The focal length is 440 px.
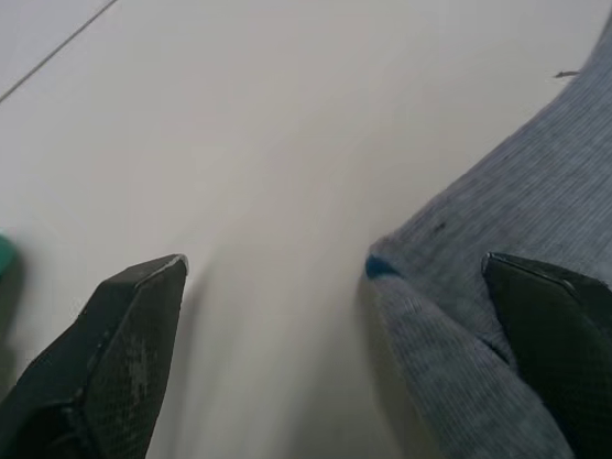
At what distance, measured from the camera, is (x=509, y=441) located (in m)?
0.07

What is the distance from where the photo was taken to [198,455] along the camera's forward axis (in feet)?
0.33

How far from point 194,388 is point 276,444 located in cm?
2.6

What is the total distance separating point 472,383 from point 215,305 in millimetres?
73

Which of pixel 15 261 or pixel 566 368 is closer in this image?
pixel 566 368

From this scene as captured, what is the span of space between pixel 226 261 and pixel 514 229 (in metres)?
0.08

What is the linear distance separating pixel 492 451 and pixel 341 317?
50mm

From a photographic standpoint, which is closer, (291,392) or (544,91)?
(291,392)

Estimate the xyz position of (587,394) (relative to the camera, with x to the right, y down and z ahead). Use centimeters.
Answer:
(4.3, 2.5, 6.6)

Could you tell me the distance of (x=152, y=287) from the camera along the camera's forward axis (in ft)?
0.25

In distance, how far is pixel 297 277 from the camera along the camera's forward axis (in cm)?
12.2

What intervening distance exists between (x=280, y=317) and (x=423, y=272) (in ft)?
0.13

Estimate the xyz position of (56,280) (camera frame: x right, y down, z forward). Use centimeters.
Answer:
(-7.7, 1.6, 13.3)

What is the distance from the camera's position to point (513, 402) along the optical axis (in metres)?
0.07

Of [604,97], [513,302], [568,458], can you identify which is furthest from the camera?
[604,97]

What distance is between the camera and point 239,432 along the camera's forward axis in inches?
4.05

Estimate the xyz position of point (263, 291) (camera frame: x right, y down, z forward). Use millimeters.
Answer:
(-12, 17, 122)

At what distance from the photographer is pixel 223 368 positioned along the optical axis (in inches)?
4.43

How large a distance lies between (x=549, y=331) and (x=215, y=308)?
83mm

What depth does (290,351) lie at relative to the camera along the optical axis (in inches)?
4.38

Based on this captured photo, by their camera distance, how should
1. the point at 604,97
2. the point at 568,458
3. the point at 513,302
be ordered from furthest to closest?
the point at 604,97 > the point at 513,302 > the point at 568,458

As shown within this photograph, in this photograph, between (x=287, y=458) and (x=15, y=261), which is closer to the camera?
(x=287, y=458)

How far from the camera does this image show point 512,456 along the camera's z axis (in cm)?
6.7
